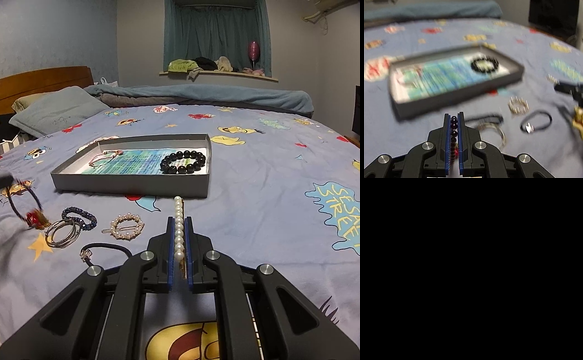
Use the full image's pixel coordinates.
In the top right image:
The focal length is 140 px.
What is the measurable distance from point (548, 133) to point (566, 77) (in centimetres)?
27.0

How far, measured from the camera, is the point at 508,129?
0.714 ft

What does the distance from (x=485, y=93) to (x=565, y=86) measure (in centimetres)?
16.1

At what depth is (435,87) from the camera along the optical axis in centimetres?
30.2

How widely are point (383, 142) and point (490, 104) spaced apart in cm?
19.6

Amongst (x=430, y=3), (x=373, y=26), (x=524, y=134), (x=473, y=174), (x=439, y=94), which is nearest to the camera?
(x=473, y=174)

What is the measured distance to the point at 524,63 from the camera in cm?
43.4

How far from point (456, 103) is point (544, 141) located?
16.9 centimetres

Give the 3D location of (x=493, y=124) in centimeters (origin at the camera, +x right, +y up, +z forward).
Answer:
(3.2, -5.7, 22.4)

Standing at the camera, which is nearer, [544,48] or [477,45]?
[477,45]

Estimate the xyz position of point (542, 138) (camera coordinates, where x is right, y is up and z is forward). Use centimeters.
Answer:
(11.1, -7.9, 19.8)

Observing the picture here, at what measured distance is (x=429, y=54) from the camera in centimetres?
38.0

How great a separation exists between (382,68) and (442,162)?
1.265 feet

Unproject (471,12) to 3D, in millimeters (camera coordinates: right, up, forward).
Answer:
(-2, 701, 1176)

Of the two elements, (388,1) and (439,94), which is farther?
(388,1)

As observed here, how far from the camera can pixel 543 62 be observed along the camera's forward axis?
1.489 ft

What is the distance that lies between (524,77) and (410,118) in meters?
0.288

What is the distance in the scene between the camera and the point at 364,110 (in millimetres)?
214

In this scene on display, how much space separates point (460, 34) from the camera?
0.705 meters

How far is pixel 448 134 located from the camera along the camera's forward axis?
93 mm

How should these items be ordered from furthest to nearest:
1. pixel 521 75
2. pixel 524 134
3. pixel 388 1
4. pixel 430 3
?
pixel 388 1
pixel 430 3
pixel 521 75
pixel 524 134

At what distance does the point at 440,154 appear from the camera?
0.074m

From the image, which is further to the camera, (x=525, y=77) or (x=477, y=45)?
(x=477, y=45)
